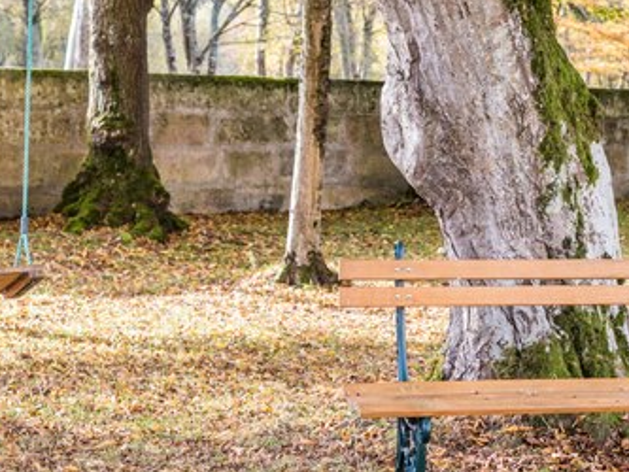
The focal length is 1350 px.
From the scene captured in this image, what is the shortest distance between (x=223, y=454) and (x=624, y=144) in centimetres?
1598

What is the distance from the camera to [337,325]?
10.3 meters

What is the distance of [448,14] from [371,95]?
39.9 feet

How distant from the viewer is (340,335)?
988 cm

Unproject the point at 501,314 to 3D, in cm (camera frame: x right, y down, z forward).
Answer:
(92, 39, 664)

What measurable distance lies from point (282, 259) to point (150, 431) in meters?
6.38

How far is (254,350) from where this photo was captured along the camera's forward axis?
9.21 m

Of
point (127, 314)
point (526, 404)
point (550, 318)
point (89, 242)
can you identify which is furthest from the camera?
point (89, 242)

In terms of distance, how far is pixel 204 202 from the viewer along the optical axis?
17.1 meters

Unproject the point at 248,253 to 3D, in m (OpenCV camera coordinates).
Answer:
(-0.70, 0.19, 14.28)

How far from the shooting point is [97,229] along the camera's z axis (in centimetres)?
1469

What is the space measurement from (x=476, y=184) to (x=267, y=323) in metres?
3.93

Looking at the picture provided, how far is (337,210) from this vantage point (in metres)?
18.0

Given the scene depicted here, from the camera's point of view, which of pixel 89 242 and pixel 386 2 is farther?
pixel 89 242

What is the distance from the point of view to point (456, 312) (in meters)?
6.83

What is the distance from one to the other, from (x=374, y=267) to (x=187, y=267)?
7798 millimetres

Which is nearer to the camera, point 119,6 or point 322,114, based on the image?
point 322,114

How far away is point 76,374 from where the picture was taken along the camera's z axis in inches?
326

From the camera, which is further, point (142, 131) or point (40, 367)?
point (142, 131)

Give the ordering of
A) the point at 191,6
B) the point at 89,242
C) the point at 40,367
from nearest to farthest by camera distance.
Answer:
the point at 40,367 < the point at 89,242 < the point at 191,6

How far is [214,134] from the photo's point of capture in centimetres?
1720

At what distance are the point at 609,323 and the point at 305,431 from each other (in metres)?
1.60

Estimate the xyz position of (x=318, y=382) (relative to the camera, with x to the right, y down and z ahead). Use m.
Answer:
(0.02, 0.88, 8.10)
